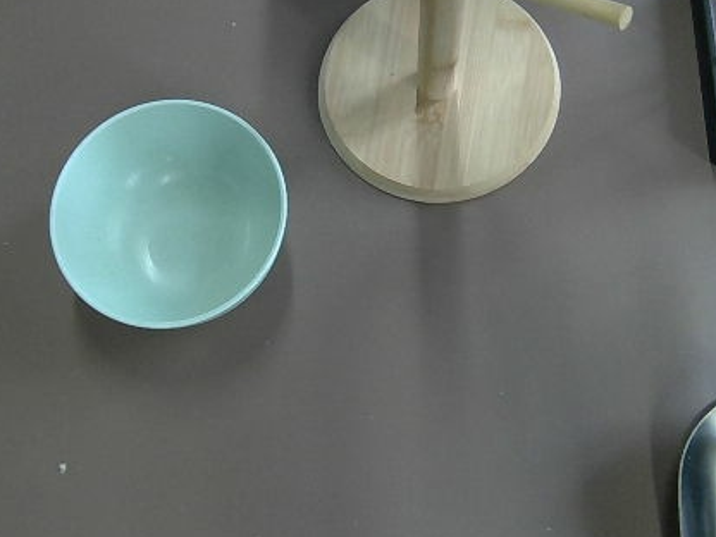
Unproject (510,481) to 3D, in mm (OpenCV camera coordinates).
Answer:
(85, 119, 450)

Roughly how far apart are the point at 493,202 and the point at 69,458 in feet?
0.977

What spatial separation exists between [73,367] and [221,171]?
0.492ft

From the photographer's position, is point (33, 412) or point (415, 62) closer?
point (33, 412)

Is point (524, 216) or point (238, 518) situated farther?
point (524, 216)

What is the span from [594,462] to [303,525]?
0.167 meters

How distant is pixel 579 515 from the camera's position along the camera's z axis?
1.456ft

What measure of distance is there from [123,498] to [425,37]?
312 mm

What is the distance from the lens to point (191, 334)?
47.9cm

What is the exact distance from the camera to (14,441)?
46.7 centimetres

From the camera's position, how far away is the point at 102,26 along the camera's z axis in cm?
53.8

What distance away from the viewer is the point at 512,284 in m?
0.479

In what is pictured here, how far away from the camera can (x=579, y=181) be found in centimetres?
49.4

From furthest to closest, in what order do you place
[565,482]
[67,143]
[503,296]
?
[67,143] → [503,296] → [565,482]

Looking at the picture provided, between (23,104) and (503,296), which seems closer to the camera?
(503,296)

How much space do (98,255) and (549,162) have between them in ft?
0.915

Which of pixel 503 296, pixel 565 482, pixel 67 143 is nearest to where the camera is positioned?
pixel 565 482

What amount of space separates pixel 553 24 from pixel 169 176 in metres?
0.264

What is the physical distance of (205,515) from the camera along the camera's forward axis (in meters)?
0.451

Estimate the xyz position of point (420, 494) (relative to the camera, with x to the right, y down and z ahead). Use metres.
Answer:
(0.035, 0.128, 0.450)

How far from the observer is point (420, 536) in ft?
1.457

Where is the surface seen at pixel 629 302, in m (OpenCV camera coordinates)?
(0.158, 0.020, 0.474)

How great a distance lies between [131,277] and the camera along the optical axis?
1.542ft
